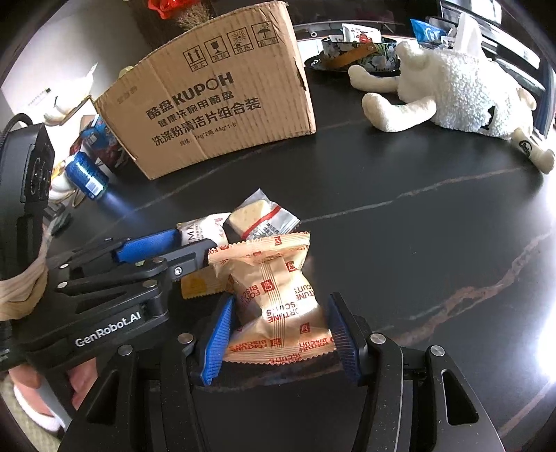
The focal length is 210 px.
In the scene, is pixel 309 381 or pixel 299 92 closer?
pixel 309 381

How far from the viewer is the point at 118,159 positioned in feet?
1.107

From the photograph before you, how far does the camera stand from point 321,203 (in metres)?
0.170

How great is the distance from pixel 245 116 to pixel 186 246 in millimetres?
145

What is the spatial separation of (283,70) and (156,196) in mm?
214

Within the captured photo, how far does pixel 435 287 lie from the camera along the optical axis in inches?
4.48

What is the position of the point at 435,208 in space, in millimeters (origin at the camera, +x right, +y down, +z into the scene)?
(126, -26, 140)

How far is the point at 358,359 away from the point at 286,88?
0.209m

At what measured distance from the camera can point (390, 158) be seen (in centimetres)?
17.6

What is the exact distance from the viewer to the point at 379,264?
0.134 metres

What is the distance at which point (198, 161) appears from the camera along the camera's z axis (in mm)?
239

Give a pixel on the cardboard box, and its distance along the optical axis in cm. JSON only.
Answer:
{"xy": [215, 97], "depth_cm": 16.7}

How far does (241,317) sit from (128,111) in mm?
240

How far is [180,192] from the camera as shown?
231mm

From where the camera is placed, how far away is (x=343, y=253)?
14.4cm

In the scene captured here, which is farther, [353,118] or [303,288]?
[353,118]

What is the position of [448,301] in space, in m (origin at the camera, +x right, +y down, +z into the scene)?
(0.112, 0.041, 0.106)

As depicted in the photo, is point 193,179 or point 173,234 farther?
point 193,179
